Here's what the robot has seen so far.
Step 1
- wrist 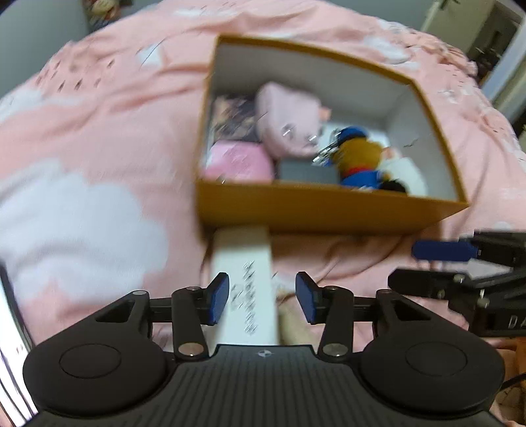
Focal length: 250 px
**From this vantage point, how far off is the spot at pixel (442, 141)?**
0.249 m

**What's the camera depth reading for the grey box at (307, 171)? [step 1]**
0.276 m

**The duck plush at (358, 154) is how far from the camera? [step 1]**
0.273 m

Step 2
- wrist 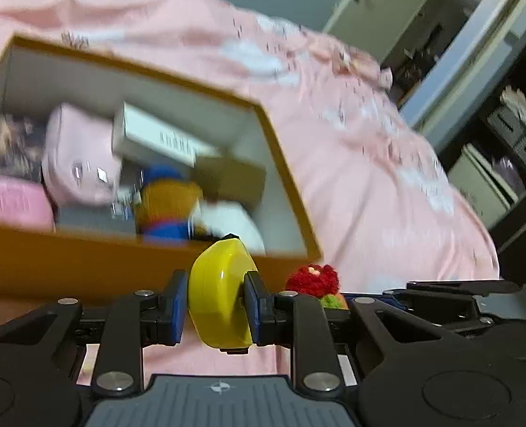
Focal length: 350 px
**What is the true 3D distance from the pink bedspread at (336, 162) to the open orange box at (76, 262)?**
0.362 m

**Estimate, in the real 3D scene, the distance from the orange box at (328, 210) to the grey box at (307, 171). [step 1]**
0.079 m

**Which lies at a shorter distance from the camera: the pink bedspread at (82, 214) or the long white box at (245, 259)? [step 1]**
The pink bedspread

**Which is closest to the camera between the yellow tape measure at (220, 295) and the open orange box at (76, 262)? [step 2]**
The yellow tape measure

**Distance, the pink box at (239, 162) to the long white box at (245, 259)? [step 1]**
0.121 m

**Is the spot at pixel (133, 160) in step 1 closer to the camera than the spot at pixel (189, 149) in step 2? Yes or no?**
Yes

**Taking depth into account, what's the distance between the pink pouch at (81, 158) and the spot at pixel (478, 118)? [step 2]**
2.386 m

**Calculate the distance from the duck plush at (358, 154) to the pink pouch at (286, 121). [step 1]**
0.097 m

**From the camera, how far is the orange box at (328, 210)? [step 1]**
0.214 m

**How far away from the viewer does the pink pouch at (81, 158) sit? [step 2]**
0.301 m

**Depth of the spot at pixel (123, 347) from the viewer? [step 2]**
0.072 m

